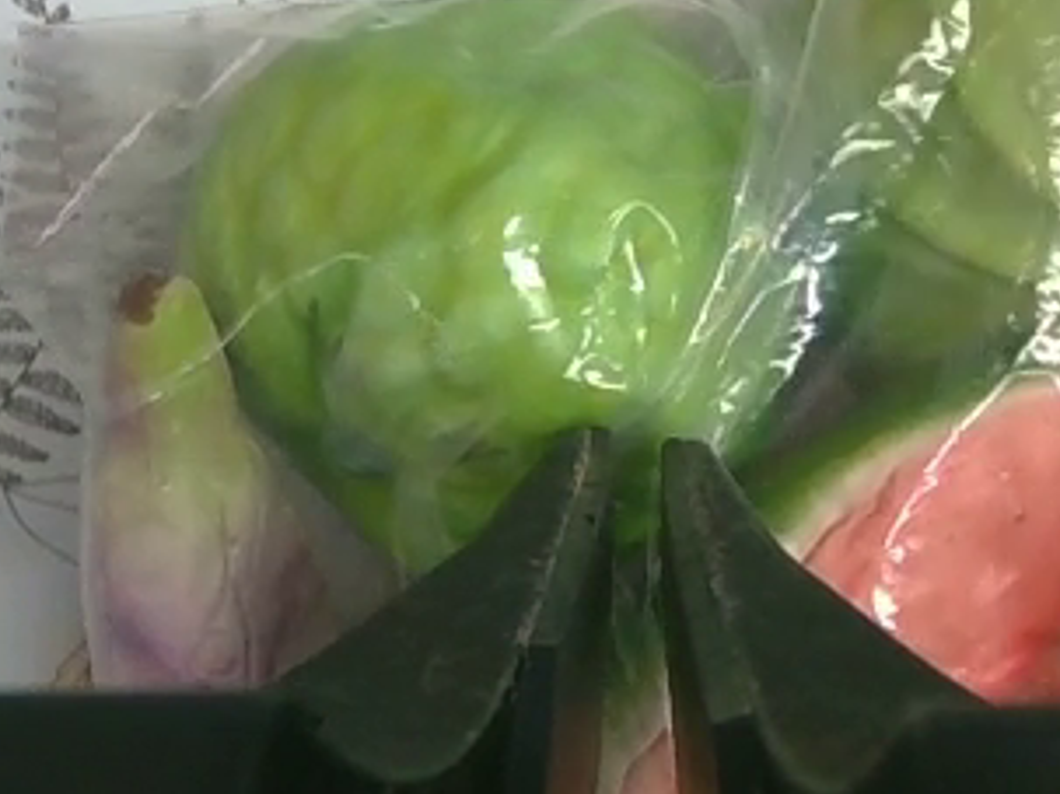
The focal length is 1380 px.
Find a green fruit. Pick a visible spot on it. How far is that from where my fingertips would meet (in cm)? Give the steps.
Where the fingertips would meet: pixel (631, 469), depth ≈ 14.9 cm
Green fruit: pixel (467, 201), depth ≈ 14.5 cm
Forward = object depth − fingertip depth = 14.5 − 14.9 = -0.4 cm
Right of the fingertips ≈ -1.7 cm
Down from the fingertips ≈ -2.9 cm
Distance = √(forward² + right² + down²) = √((-0.4)² + (-1.7)² + (-2.9)²) = 3.4 cm
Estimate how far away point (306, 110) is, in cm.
15.6
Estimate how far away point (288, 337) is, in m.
0.15
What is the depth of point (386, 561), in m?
0.16
